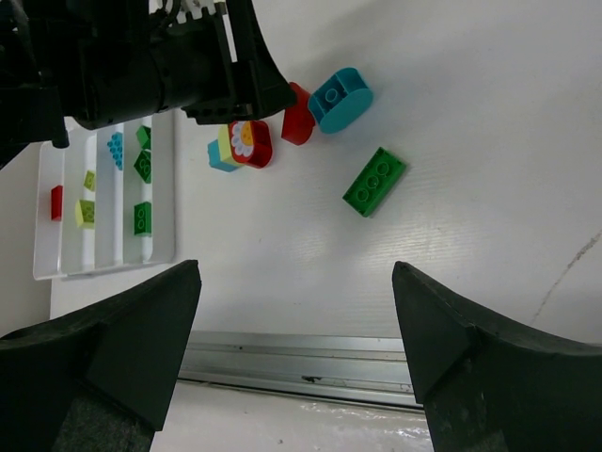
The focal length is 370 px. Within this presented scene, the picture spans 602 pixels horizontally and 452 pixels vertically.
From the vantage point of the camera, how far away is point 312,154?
0.414 m

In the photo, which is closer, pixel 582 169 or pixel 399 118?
pixel 582 169

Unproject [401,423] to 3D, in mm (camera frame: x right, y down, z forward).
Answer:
(82, 179, 327)

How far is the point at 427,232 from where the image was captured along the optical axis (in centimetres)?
33.7

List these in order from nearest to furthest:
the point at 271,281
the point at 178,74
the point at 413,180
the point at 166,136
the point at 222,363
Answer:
1. the point at 178,74
2. the point at 413,180
3. the point at 271,281
4. the point at 222,363
5. the point at 166,136

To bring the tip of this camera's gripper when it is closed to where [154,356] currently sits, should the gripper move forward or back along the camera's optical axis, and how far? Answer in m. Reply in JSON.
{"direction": "back", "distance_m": 0.042}

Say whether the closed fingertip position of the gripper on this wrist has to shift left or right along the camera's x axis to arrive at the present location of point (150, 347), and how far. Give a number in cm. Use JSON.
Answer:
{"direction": "left", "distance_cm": 4.0}

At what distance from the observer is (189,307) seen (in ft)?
0.454

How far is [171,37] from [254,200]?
21.8 cm

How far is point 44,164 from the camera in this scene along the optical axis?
72.9cm

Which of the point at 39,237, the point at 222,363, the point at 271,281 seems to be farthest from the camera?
the point at 39,237

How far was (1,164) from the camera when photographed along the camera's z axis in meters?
0.222

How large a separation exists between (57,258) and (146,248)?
0.293 meters

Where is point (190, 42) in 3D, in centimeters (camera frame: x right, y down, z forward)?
(-9.0, -13.7, 27.7)

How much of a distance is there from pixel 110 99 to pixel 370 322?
0.935ft

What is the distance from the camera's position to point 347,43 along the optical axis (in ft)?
1.325

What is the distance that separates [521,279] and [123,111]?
321 mm

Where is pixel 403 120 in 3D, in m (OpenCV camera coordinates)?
(0.092, -0.101, 0.360)

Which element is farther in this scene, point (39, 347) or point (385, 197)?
point (385, 197)

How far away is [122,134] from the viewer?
0.613 m

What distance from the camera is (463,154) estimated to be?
1.069 ft

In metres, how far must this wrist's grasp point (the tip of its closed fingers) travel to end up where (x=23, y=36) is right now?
0.201

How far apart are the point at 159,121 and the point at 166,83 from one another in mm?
313

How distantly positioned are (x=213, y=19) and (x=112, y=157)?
0.416m

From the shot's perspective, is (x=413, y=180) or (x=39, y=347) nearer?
(x=39, y=347)

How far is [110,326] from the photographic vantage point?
84 mm

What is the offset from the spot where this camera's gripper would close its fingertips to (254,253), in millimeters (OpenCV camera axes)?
(-61, 18, 299)
